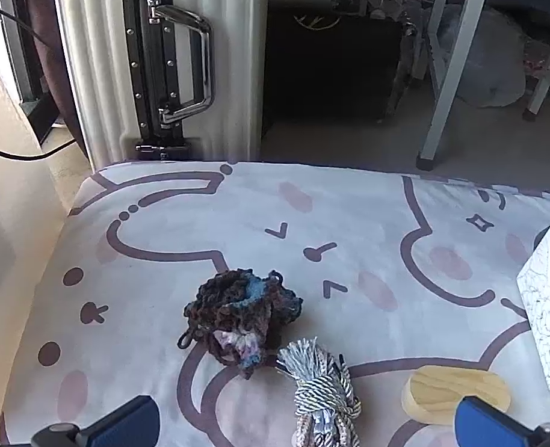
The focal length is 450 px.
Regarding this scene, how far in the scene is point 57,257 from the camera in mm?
442

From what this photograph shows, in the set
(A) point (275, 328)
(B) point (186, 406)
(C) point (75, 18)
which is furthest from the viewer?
(C) point (75, 18)

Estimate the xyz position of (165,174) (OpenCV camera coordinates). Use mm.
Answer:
(-127, -60, 512)

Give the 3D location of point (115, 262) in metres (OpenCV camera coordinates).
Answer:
(-0.160, 0.035, 0.428)

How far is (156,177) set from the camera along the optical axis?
0.51 meters

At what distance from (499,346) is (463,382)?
0.259 feet

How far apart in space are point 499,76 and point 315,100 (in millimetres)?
511

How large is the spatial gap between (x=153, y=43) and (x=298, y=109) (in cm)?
48.0

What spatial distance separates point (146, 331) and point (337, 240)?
208 mm

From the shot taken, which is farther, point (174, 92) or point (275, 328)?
point (174, 92)

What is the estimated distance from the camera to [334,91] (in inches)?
34.14

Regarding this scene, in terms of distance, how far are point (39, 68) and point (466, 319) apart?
2.040ft

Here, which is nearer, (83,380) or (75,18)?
(83,380)

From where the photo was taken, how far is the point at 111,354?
356 mm

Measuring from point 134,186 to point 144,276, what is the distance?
5.15 inches

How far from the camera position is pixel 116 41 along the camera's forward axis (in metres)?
0.45

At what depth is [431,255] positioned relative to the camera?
17.68 inches

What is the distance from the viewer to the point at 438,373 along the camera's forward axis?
32.7 centimetres

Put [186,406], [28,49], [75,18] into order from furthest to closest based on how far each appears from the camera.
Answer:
1. [28,49]
2. [75,18]
3. [186,406]

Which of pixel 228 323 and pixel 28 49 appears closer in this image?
pixel 228 323

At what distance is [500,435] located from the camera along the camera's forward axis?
0.10 meters

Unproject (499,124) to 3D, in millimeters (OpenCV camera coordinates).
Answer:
(553, -266, 1011)

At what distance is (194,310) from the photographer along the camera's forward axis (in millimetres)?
340
